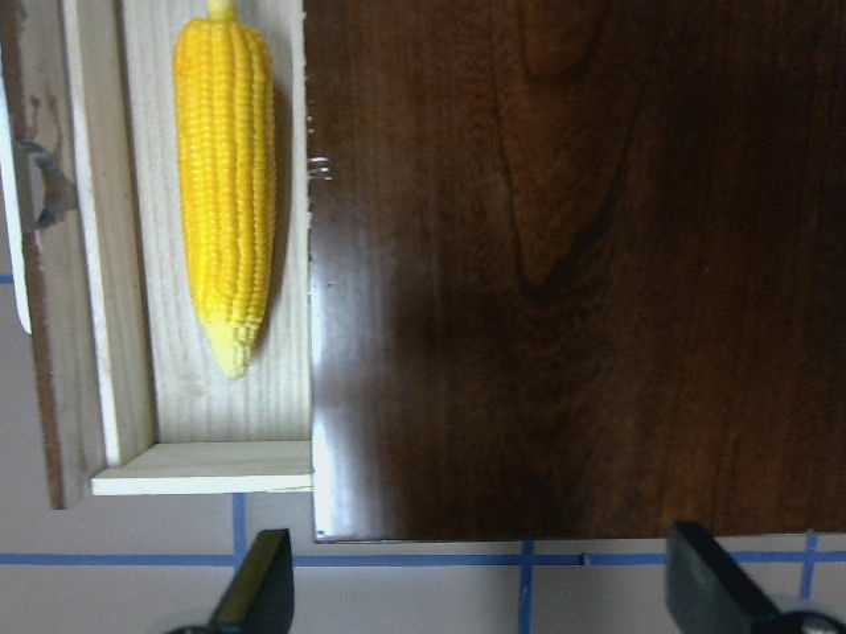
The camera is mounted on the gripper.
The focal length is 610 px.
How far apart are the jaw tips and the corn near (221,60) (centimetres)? ~25.3 centimetres
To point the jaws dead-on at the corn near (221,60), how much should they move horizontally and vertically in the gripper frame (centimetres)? left by 11.2 centimetres / up by 16.6 centimetres
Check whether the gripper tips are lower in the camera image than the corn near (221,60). yes
